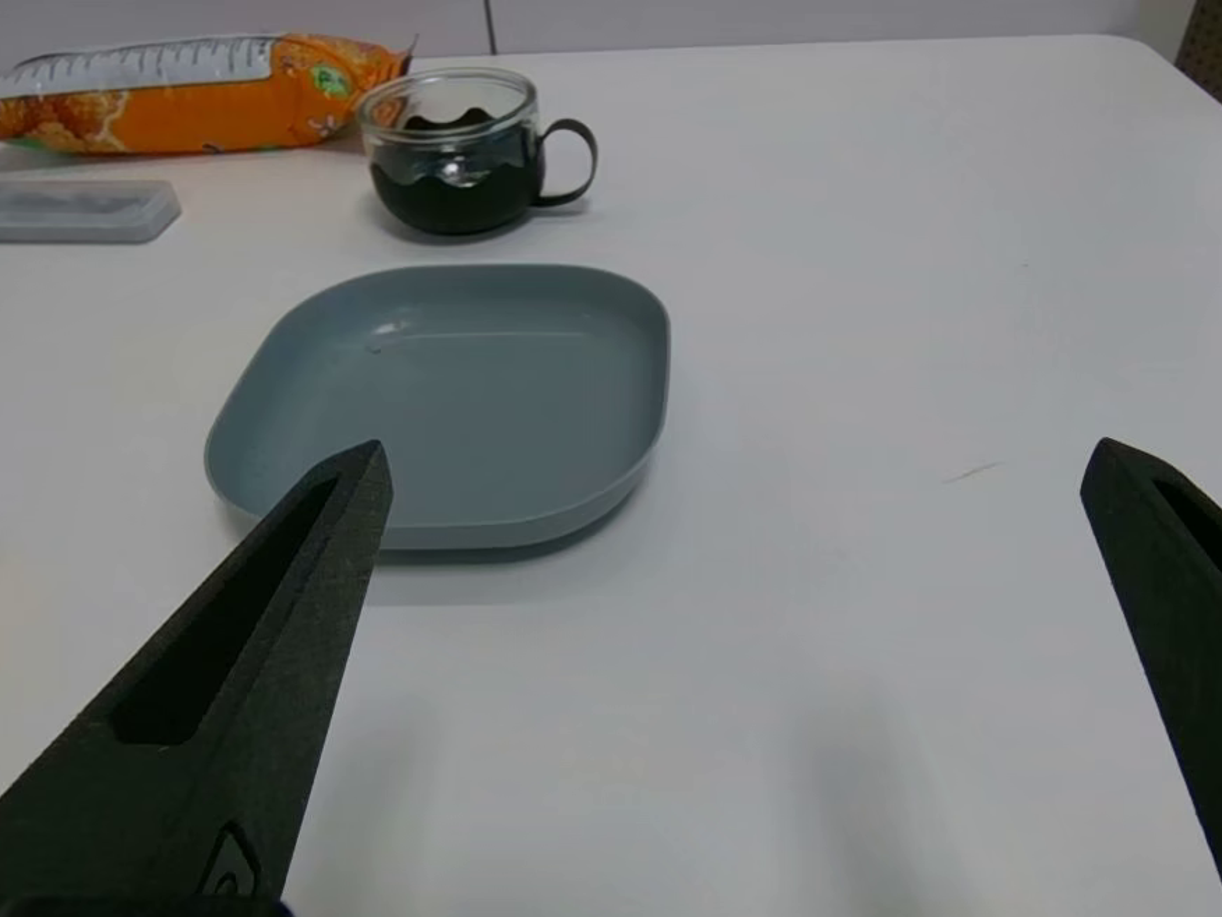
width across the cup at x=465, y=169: 8.6 centimetres
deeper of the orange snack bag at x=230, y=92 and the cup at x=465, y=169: The orange snack bag
